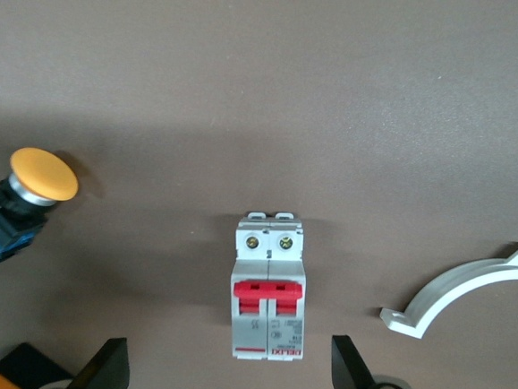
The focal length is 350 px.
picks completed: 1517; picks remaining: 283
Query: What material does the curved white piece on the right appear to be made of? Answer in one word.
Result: Plastic
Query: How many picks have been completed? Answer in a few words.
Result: 1517 picks
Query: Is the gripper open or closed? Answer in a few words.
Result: It is open.
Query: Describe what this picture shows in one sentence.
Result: A white circuit breaker with a red switch lies on a plain grey-brown surface, with a yellow-orange push button to the left, a curved white piece to the right, and dark gripper fingers at the bottom edge.
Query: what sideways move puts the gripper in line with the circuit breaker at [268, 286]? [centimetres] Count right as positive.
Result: 1.8
